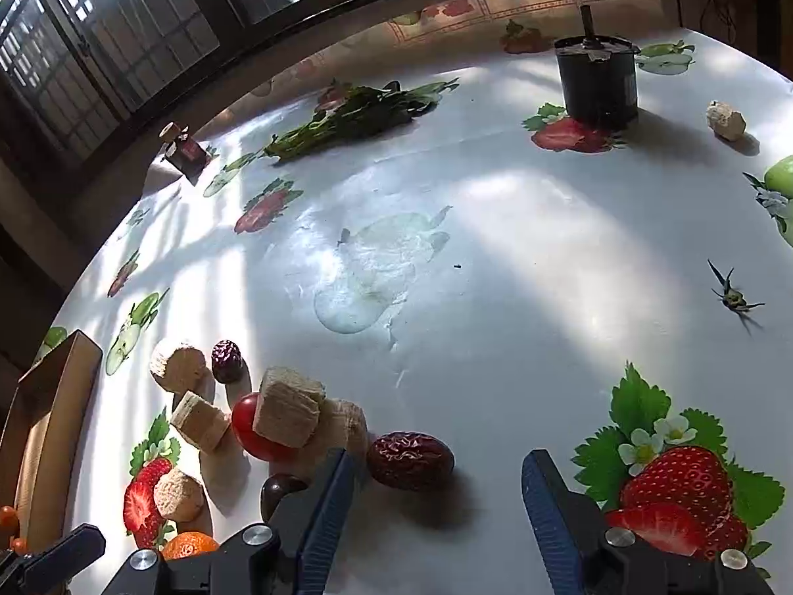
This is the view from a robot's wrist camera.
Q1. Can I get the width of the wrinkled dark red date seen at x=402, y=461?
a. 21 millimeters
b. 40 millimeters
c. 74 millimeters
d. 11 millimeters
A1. a

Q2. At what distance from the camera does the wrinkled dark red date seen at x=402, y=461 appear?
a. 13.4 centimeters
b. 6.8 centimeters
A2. a

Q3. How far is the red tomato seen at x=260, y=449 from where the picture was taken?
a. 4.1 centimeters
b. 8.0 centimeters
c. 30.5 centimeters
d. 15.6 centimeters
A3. d

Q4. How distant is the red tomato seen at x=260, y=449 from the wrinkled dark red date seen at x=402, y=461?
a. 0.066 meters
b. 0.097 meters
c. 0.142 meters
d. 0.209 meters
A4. a

